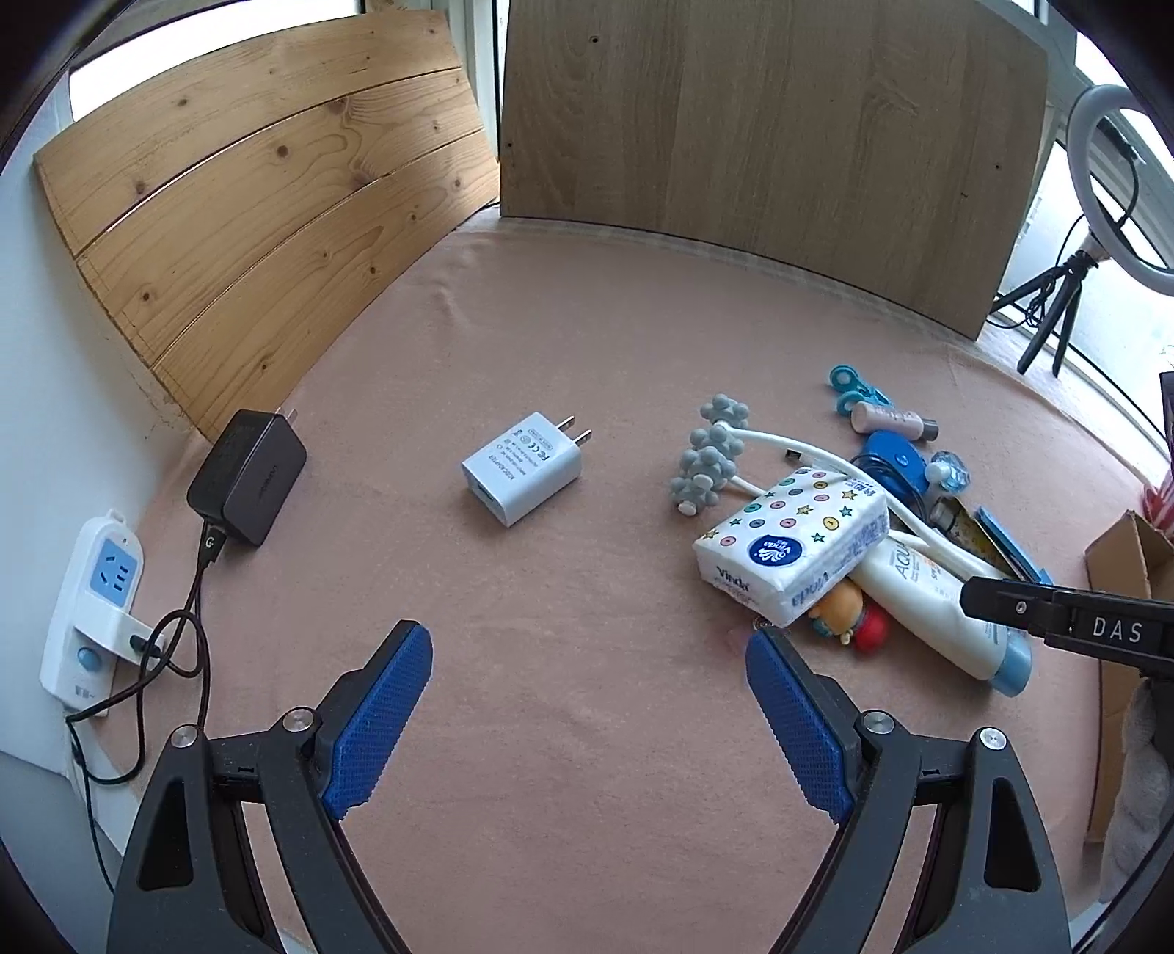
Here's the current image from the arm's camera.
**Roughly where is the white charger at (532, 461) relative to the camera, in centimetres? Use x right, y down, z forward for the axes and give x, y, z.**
-2.6, -1.7, 20.2

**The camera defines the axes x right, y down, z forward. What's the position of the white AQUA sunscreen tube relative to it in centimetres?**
14.9, 4.3, 16.2

